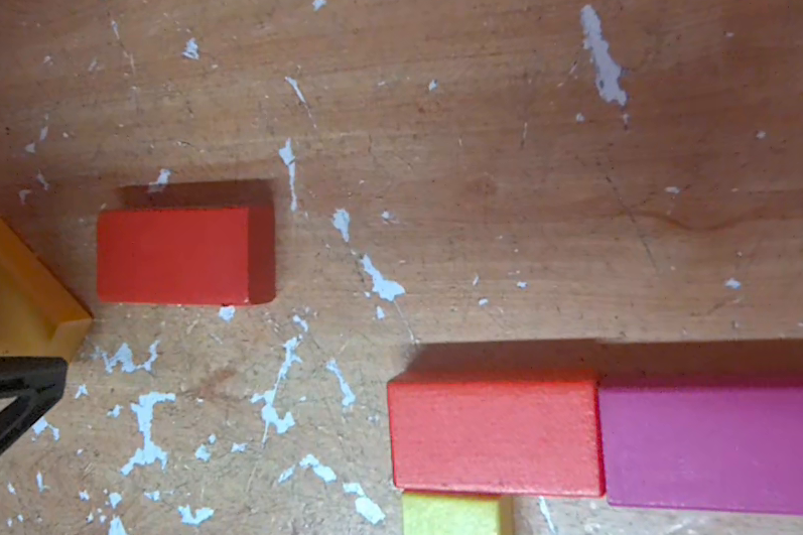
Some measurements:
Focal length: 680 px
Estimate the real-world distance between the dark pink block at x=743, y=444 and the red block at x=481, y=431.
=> approximately 7 cm
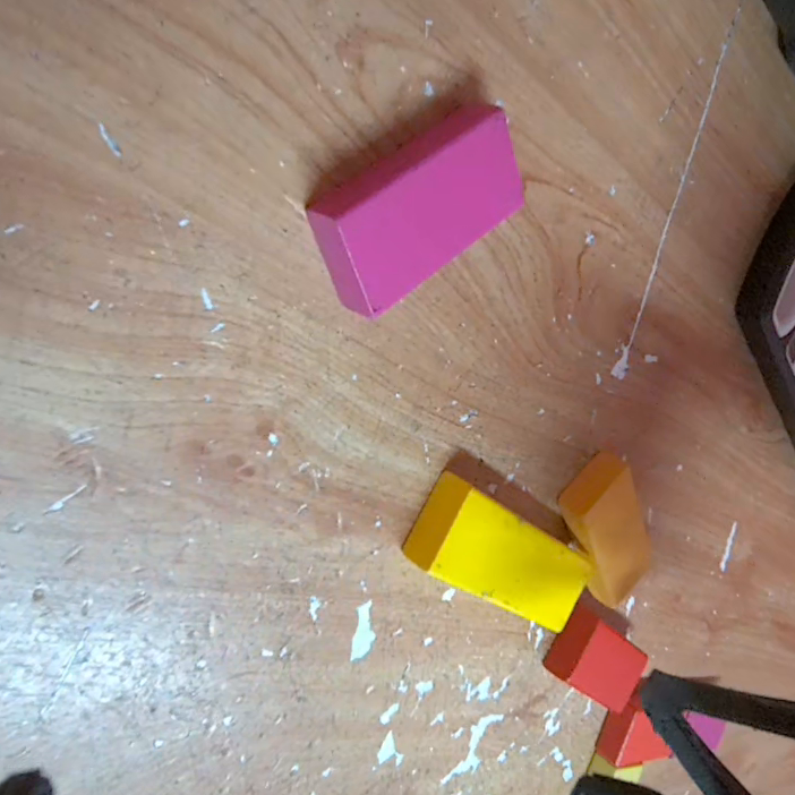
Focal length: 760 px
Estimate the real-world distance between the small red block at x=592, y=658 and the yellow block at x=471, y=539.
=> approximately 11 cm
